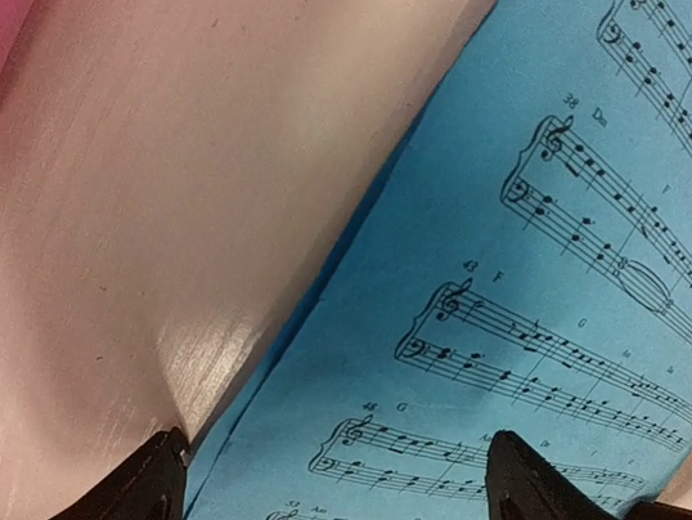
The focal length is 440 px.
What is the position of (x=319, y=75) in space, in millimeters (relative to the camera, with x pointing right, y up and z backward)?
(-5, 32, -72)

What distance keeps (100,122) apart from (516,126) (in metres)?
0.081

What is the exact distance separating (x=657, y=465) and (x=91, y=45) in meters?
0.262

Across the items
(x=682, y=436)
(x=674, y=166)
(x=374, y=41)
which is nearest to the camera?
(x=374, y=41)

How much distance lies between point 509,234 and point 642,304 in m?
0.060

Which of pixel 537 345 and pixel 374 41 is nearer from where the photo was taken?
pixel 374 41

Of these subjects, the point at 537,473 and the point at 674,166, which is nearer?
the point at 537,473

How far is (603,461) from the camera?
142 mm

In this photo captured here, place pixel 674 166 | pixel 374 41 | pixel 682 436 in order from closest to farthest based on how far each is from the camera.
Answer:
pixel 374 41 < pixel 674 166 < pixel 682 436

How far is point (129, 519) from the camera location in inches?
2.59

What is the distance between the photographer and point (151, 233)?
3.07 inches

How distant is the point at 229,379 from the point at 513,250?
70 millimetres

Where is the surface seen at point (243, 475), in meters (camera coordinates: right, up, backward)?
(-0.027, -0.058, -0.106)

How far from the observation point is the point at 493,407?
11.2cm

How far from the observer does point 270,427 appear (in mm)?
101

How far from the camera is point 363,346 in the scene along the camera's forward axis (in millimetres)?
96

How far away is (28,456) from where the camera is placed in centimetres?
9.4

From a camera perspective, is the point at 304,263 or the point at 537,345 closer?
the point at 304,263

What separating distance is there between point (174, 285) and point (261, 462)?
0.177ft

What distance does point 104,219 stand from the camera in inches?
2.95

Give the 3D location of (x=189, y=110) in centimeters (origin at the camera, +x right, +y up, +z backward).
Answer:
(-2.8, 2.6, -7.1)

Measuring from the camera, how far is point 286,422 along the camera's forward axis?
0.101m

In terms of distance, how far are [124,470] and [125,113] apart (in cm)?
6.9
